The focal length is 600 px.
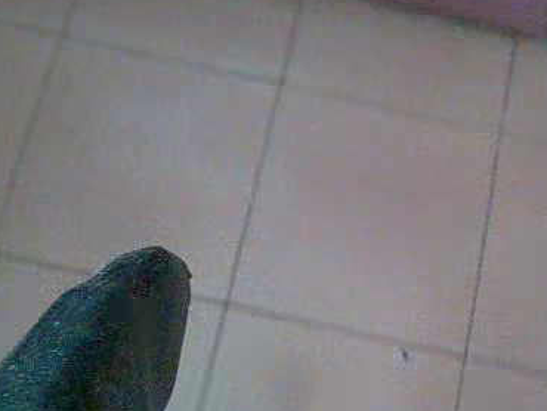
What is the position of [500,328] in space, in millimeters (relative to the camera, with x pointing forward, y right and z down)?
(683, 269, 146)

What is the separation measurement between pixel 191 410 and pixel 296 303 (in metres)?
0.167

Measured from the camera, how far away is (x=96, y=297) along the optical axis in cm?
7.7

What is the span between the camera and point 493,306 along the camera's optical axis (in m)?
0.691

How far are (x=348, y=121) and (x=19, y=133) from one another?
40.4 centimetres

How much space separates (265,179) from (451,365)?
1.029 feet

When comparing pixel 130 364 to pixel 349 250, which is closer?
pixel 130 364

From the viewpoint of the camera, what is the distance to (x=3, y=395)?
62 millimetres

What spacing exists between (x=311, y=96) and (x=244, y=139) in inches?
3.99

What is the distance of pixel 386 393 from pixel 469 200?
0.845ft

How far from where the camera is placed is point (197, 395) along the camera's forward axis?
2.203 ft

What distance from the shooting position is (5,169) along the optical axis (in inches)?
29.66

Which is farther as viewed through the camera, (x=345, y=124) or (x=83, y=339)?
(x=345, y=124)

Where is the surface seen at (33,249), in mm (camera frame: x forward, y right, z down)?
(722, -279, 52)

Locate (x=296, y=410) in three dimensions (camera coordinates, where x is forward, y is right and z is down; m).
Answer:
(0.664, 0.026, 0.232)

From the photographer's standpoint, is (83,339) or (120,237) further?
(120,237)

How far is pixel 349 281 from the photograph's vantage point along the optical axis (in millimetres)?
702

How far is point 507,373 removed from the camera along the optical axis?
0.668 m

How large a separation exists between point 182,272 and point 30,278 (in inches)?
26.41

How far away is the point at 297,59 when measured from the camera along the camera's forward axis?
78.2cm

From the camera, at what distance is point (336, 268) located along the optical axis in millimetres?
707
